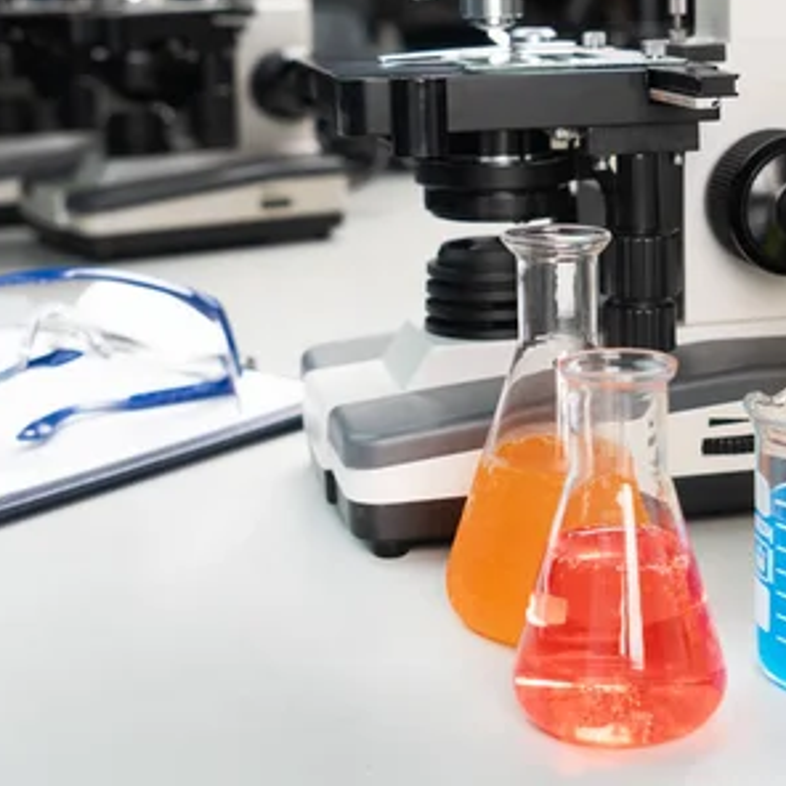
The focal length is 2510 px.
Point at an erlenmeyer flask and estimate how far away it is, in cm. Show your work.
Location: (527, 434)
Opposite edges: (484, 635), (569, 227)
Size in pixels = sqrt((569 - 484)^2 + (635 - 227)^2) = 417 px
True size: about 10.9 cm
Distance from the camera = focal length * true size / size in pixels = 2510 * 10.9 / 417 = 65.6 cm
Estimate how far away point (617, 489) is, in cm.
60.6
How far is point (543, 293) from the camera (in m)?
0.651
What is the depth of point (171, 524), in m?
0.750
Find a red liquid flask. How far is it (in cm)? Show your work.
Location: (617, 574)
Opposite edges: (612, 351), (622, 744)
Size in pixels = sqrt((622 - 612)^2 + (744 - 351)^2) = 393 px
True size: about 9.3 cm
Distance from the camera = focal length * true size / size in pixels = 2510 * 9.3 / 393 = 59.4 cm
